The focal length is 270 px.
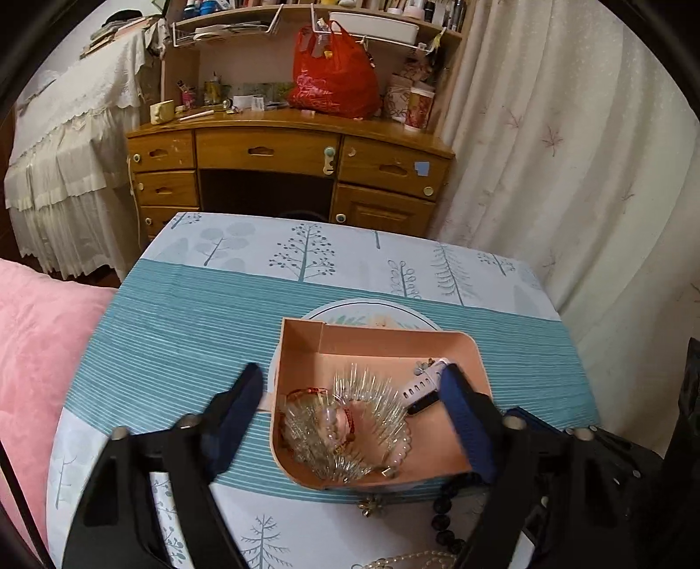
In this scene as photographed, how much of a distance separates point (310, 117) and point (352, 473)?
35.67 inches

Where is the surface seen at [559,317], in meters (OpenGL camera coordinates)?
(0.357, -0.035, -0.351)

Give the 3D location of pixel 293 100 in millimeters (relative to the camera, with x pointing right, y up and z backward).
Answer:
(-196, 706, -762)

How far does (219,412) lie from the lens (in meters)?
0.08

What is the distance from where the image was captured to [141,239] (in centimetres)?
92.3

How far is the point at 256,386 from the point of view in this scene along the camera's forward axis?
0.10 m

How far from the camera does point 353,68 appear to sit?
623 mm

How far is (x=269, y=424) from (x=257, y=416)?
12 mm

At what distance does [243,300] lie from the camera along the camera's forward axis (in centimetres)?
27.8

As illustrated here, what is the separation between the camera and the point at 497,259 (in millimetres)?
425

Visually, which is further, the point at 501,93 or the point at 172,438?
the point at 501,93

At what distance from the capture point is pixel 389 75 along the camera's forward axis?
2.802 feet

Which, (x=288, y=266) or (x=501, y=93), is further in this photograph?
(x=501, y=93)

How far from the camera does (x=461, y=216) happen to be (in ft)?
2.22

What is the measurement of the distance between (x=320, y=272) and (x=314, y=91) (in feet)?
2.46

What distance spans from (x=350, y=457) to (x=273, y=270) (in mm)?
226

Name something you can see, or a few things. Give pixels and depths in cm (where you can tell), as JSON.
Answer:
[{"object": "black bead bracelet", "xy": [442, 516]}, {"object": "pink tray", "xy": [302, 350], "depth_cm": 24.0}, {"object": "gold leaf comb", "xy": [345, 420], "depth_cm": 19.4}, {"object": "white watch", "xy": [420, 385], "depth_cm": 18.7}, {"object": "wooden desk", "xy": [271, 153], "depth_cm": 71.8}]
